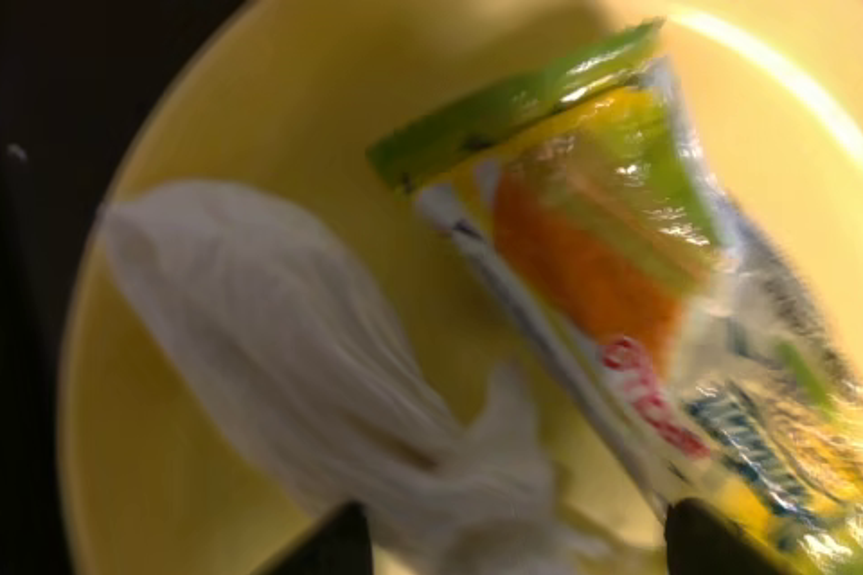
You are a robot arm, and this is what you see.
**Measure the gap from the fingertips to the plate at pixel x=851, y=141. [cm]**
10.8 centimetres

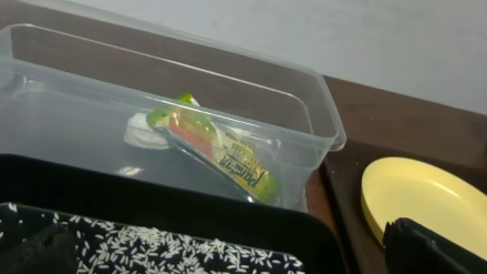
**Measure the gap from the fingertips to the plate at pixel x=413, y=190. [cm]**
38.2 centimetres

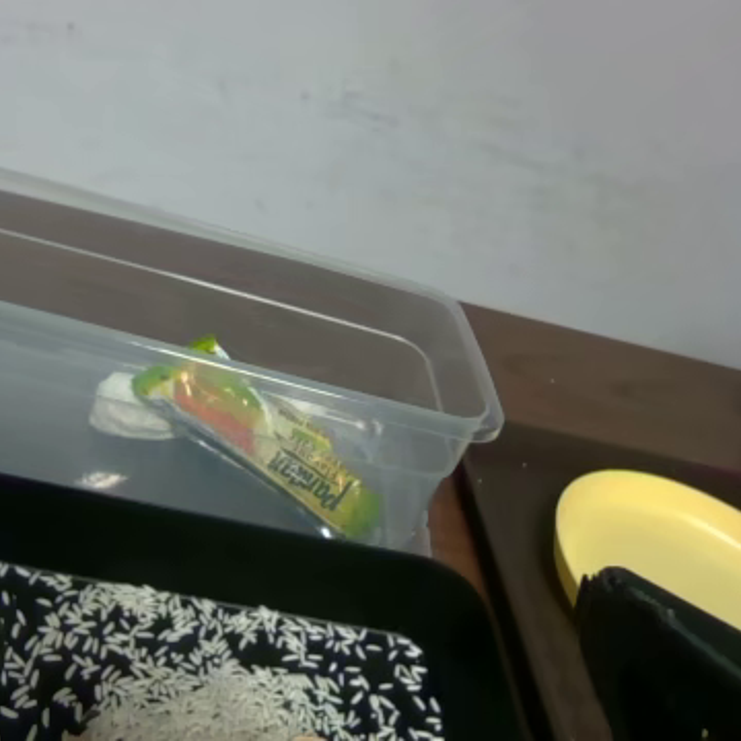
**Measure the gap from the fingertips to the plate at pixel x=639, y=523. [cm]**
38.2 centimetres

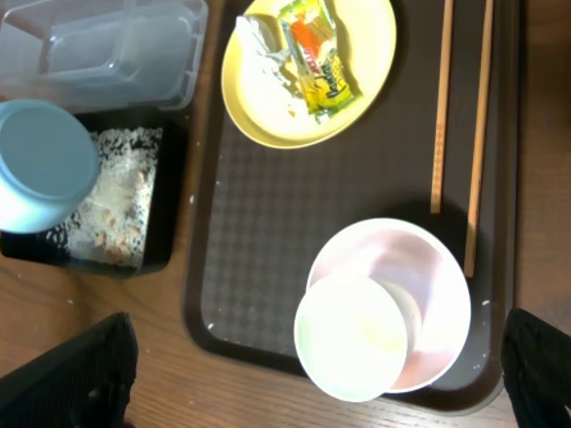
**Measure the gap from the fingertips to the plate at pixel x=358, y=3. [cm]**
36.3 centimetres

